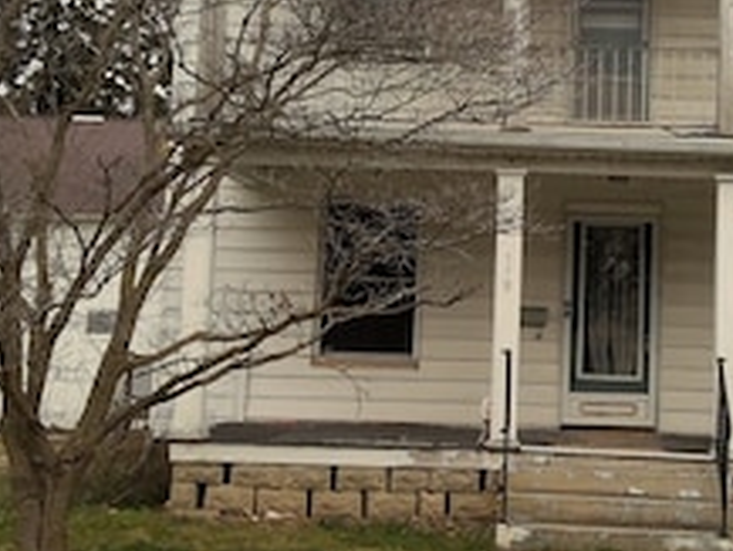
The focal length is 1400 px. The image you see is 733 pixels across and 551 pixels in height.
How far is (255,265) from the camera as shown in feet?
47.9

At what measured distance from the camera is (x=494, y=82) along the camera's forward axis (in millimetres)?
11230

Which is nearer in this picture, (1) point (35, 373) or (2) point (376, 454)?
(1) point (35, 373)

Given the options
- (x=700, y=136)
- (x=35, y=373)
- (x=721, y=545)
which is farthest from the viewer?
(x=700, y=136)

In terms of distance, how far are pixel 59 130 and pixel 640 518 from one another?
5905 millimetres

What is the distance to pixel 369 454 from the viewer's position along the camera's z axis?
41.7ft

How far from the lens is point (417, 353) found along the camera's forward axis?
47.6ft

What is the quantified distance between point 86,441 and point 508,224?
15.5 feet

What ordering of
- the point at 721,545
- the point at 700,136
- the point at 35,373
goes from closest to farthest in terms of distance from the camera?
the point at 35,373, the point at 721,545, the point at 700,136

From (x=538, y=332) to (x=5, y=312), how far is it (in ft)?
24.5

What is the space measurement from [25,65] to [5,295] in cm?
185

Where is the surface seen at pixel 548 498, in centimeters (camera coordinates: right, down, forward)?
(156, 188, 1192)

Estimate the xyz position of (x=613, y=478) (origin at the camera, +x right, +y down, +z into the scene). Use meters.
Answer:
(2.15, 1.76, 12.18)

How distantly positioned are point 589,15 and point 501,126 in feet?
8.13

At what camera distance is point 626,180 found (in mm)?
13810

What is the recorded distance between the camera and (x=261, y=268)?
14.6 meters

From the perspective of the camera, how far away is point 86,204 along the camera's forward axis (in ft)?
51.7

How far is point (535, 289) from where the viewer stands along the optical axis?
573 inches

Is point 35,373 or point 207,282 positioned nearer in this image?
point 35,373

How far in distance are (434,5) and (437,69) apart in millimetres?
985

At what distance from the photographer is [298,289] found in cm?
1456

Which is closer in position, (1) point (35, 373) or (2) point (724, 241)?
(1) point (35, 373)

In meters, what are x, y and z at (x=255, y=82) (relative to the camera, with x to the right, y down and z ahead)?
(-0.67, -1.18, 8.66)
